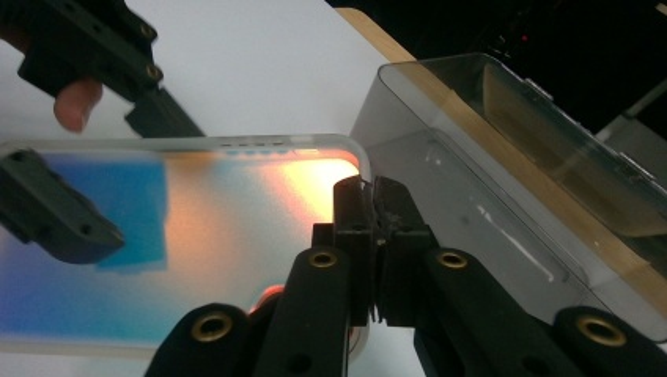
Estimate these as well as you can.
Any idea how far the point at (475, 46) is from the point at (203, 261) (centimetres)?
150.3
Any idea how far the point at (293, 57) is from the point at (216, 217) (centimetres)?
30.2
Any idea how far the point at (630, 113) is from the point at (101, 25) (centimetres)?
170.6
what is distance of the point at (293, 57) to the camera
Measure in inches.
16.1
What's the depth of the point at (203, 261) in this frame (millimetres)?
153
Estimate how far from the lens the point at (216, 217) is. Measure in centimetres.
16.1
